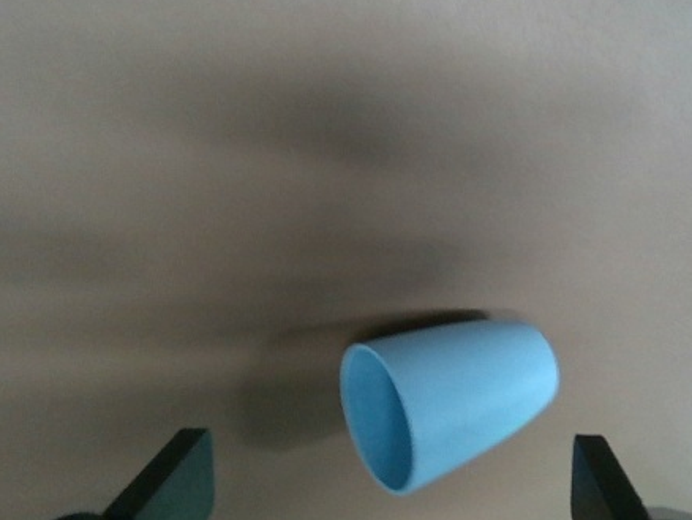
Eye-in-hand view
| cup (x, y) | (449, 397) |
